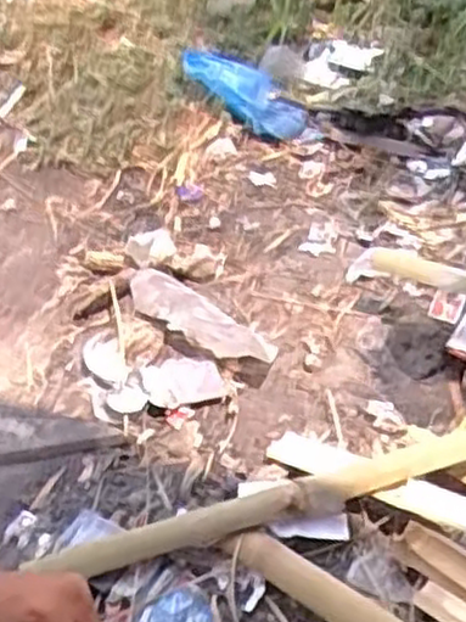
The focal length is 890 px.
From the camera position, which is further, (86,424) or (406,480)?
(86,424)

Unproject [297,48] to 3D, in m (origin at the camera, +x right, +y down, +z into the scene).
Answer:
(0.110, -0.440, 1.513)

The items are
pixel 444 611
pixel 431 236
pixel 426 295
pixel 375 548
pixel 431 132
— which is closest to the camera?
pixel 444 611

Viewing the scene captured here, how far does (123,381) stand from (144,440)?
0.072m

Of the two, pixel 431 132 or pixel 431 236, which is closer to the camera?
pixel 431 236

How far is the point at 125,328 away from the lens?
1.039 m

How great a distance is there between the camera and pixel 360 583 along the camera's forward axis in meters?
0.798

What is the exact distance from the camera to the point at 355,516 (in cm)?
84.7

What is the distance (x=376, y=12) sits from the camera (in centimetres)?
156.8

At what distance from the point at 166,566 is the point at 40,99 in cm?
84.2

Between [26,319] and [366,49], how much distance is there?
31.48 inches

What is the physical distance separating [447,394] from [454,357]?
0.167 feet

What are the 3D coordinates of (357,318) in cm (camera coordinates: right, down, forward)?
(15.1, 1.0, 106.9)

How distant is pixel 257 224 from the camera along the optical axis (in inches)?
47.32

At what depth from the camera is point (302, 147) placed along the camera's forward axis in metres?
1.340

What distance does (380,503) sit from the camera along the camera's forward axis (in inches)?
33.20

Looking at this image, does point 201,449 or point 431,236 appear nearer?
point 201,449

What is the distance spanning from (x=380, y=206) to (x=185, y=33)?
51.6 cm

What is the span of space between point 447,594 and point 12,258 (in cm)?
67.0

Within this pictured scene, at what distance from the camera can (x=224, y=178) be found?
1278 millimetres

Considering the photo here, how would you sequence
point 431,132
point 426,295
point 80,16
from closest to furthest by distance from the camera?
point 426,295
point 431,132
point 80,16

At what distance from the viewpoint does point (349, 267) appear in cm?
114.5

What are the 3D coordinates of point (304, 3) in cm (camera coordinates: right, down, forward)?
(12.9, -54.5, 160.2)
